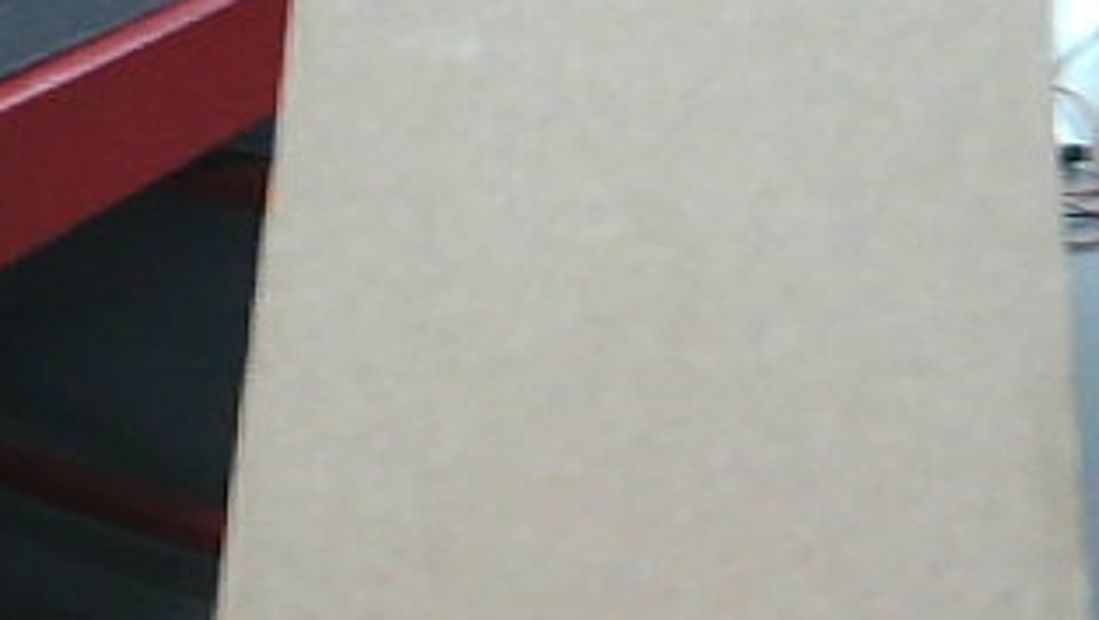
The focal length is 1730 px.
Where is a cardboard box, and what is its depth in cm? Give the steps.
Pixel: (663, 331)
Edge pixels: (236, 469), (1079, 469)
Span in pixels = 1079 - 236 = 843 px
Real span ≈ 4.4 cm
Depth = focal length × real span / span in pixels = 1730 × 4.4 / 843 = 9.0 cm
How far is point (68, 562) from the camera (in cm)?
192.3
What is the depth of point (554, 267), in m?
0.10
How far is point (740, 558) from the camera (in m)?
0.09
